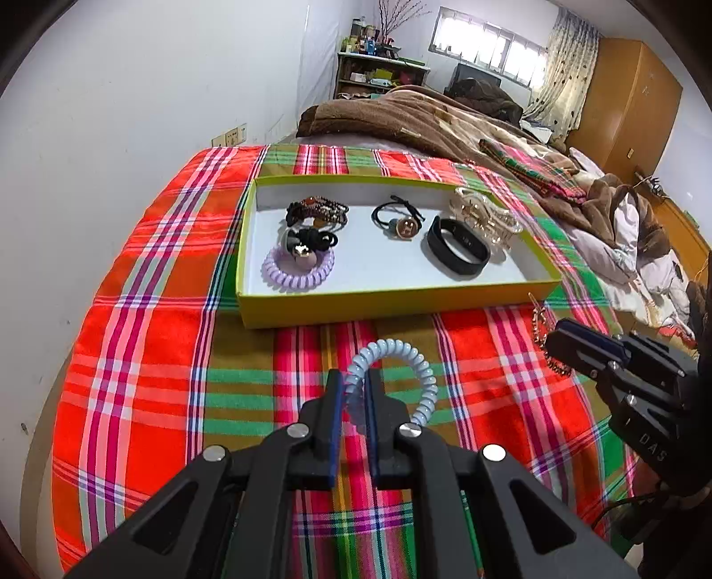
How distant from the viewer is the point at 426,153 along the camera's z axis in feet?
1.473

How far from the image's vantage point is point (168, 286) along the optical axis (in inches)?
7.05

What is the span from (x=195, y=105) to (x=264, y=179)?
2.921 feet

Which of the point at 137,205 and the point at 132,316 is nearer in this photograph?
the point at 132,316

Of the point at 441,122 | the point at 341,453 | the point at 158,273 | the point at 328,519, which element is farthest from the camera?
the point at 441,122

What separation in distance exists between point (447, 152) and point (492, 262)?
0.348 meters

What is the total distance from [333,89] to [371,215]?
7.296ft

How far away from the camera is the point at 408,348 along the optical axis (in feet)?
0.453

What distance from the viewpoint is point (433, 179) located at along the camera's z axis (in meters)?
0.329

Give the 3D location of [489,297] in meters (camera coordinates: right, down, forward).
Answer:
(0.108, -0.007, 0.195)

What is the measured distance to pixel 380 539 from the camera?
0.341 feet

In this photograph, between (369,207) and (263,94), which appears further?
(263,94)

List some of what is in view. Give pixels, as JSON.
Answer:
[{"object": "black band", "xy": [459, 247]}, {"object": "pale blue coil hair tie", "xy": [396, 356]}]

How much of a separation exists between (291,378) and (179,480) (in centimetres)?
10.5

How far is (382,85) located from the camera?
1.656 meters

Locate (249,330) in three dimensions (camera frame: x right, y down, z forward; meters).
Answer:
(-0.067, 0.016, 0.170)

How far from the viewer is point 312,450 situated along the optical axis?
0.076 meters

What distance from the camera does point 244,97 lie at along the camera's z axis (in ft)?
2.960
